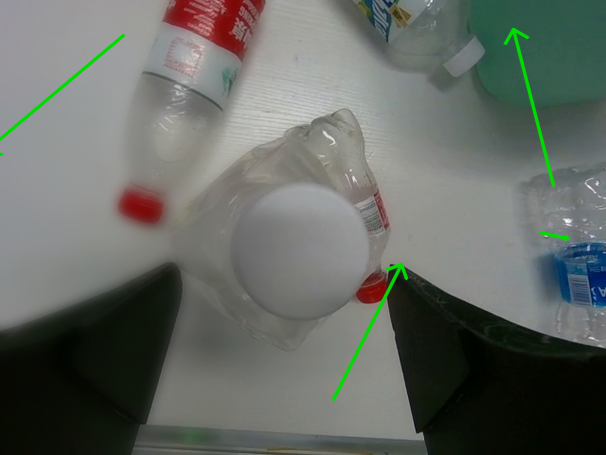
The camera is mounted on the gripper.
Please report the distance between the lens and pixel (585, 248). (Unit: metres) 0.335 meters
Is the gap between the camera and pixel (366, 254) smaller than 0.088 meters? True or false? false
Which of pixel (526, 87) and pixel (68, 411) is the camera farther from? pixel (526, 87)
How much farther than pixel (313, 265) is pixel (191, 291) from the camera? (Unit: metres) 0.209 meters
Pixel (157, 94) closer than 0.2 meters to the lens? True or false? false
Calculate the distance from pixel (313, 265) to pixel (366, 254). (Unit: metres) 0.018 meters
